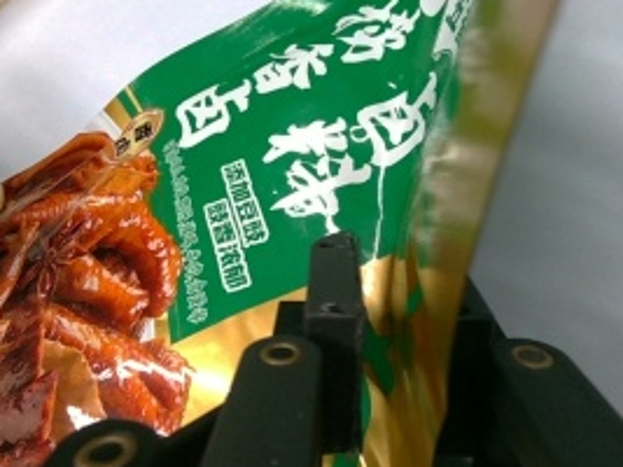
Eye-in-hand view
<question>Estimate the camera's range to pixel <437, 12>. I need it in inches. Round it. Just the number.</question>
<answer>5</answer>
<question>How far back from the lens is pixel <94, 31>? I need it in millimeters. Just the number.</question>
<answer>231</answer>
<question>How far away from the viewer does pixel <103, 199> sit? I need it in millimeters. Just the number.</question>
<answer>152</answer>
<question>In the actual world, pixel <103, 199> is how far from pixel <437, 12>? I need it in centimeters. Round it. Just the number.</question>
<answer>11</answer>
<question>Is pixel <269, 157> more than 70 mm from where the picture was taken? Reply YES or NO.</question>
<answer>YES</answer>
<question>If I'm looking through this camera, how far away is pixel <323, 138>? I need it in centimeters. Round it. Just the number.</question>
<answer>13</answer>
